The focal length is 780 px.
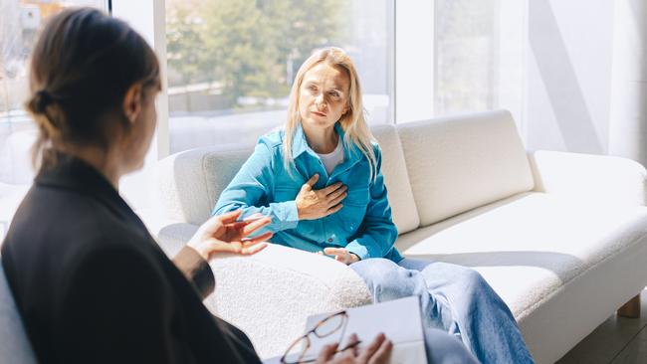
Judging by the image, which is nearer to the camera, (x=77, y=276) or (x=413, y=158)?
(x=77, y=276)

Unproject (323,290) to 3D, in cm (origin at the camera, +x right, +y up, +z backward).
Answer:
(0, -25, -176)

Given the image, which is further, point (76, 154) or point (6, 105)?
point (6, 105)

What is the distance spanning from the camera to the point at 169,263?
1032 millimetres

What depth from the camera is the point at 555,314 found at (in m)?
2.43

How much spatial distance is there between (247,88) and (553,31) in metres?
2.19

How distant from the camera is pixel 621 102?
14.2 ft

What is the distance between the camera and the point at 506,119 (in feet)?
12.7

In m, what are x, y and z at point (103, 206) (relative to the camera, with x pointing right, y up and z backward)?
(-0.27, -0.03, -0.97)

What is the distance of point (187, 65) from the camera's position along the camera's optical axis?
3.67 m

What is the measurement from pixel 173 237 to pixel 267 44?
198cm

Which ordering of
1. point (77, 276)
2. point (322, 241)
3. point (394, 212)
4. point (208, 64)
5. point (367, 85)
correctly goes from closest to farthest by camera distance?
point (77, 276)
point (322, 241)
point (394, 212)
point (208, 64)
point (367, 85)

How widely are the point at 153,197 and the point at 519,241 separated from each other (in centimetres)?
132

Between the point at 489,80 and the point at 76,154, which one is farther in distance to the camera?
the point at 489,80

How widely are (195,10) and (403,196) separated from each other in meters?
1.36

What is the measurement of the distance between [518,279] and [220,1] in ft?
6.83

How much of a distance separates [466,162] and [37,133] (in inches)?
103

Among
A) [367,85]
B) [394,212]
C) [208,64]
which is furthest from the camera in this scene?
[367,85]

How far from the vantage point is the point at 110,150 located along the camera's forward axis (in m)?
1.00

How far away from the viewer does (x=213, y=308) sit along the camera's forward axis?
2141mm

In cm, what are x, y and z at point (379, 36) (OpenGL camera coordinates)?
(33, 85, -459)

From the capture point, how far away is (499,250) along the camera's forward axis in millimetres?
2771

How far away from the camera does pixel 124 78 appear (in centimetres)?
99
